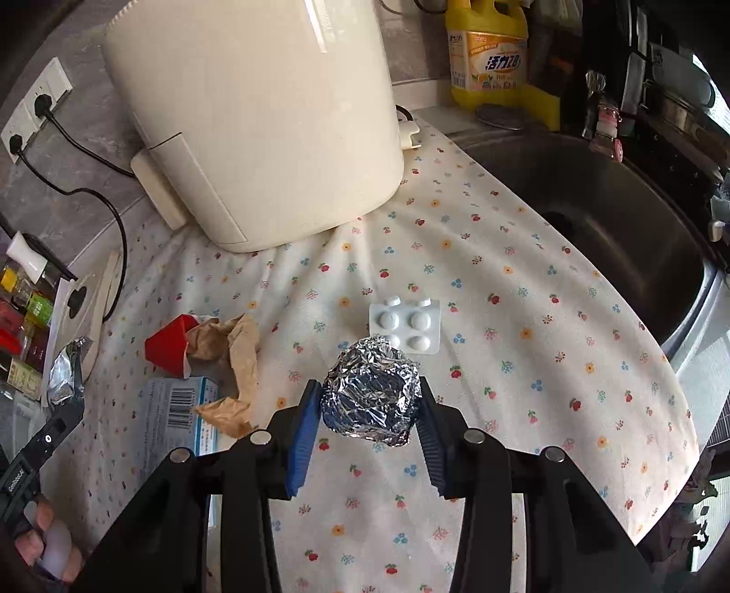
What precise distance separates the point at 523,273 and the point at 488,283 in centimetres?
2.9

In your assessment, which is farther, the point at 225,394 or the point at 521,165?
the point at 521,165

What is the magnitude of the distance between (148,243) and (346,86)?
0.337 m

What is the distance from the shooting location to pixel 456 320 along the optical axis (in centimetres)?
17.3

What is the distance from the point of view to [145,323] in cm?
23.3

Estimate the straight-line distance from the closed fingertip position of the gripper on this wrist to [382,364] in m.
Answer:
0.027

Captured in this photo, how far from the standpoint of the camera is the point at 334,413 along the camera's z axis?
0.354 feet

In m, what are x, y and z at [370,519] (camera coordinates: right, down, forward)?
(0.003, 0.114, 0.124)

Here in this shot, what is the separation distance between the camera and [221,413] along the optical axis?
5.43 inches

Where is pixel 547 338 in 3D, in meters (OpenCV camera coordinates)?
(0.114, 0.016, 0.149)

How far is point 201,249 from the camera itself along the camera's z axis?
0.254 meters

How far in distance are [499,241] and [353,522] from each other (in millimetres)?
213

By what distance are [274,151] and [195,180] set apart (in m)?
0.064

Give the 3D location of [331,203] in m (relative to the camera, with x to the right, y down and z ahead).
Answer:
(-0.026, -0.085, 0.206)

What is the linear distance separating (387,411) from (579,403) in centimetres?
12.3

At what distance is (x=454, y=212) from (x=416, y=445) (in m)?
0.178

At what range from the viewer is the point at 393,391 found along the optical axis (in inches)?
3.98

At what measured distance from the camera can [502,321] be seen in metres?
0.164

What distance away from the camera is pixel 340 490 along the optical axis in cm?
13.5

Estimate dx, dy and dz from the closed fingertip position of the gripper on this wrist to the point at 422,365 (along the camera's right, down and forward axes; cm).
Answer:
(3.3, -0.5, 3.5)

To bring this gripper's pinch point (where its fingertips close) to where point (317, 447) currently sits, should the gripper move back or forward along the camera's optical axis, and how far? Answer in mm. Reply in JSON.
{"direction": "forward", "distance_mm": 21}

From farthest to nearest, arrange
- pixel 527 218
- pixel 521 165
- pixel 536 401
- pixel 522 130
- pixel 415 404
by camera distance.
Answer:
pixel 521 165
pixel 522 130
pixel 527 218
pixel 536 401
pixel 415 404

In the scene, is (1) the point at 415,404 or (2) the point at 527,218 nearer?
(1) the point at 415,404

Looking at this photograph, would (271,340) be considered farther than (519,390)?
Yes

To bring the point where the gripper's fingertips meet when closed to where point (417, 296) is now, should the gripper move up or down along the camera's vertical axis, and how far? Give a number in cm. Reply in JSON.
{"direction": "up", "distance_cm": 4.7}

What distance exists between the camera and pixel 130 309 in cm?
24.3

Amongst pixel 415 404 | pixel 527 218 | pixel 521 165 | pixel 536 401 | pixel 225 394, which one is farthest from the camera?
pixel 521 165
